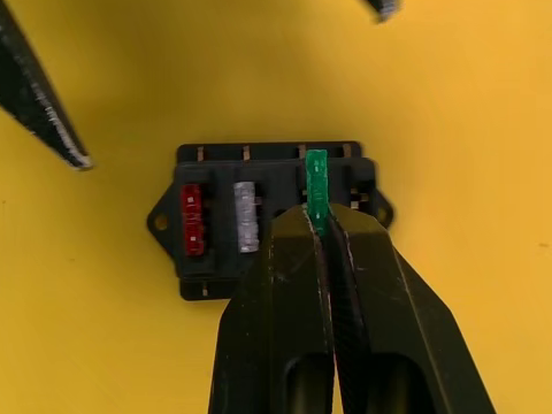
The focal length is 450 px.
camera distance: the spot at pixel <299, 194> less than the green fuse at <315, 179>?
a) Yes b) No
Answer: b
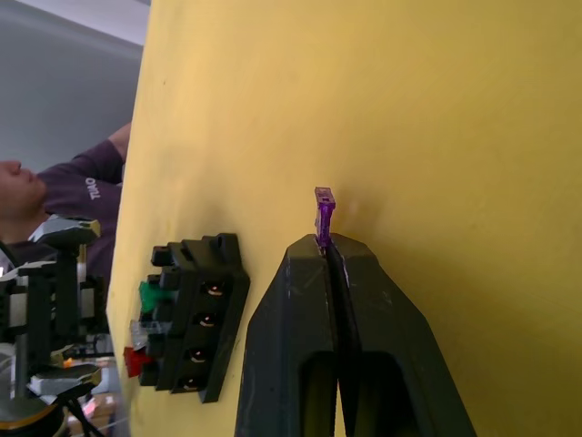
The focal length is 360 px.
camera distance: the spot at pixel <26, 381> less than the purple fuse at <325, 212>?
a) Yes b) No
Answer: b
